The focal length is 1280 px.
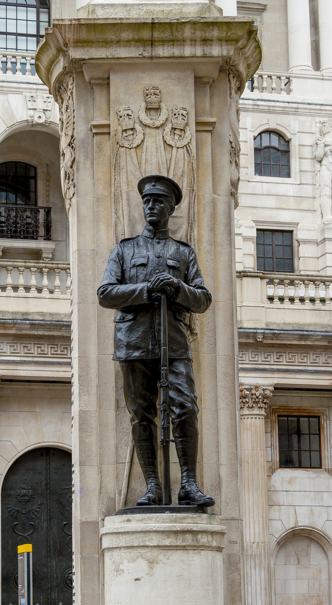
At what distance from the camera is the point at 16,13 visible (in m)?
39.7

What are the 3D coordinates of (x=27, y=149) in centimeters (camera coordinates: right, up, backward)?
(-413, 456, -3826)

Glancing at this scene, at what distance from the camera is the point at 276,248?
38.1m

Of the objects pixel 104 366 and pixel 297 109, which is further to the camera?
pixel 297 109

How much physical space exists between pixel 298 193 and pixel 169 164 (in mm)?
27120

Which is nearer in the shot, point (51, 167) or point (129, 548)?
point (129, 548)

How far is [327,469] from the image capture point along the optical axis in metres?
36.0

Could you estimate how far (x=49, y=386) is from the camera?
33885 millimetres

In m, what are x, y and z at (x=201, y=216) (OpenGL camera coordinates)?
(0.33, 0.78, -11.68)

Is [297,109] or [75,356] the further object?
[297,109]

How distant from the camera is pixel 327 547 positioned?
3543 cm

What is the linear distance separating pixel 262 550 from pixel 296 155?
40.3ft

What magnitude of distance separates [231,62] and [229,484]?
3.92 meters

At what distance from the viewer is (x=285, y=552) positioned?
35277 millimetres

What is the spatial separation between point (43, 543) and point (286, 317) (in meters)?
8.77

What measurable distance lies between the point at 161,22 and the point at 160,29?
72 millimetres

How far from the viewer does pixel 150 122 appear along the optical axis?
459 inches

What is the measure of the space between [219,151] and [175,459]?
2949 millimetres

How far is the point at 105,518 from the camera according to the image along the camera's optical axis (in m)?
10.8

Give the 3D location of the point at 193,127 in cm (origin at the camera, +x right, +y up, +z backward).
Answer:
(25, 161, -1174)

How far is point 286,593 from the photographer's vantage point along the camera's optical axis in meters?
34.9
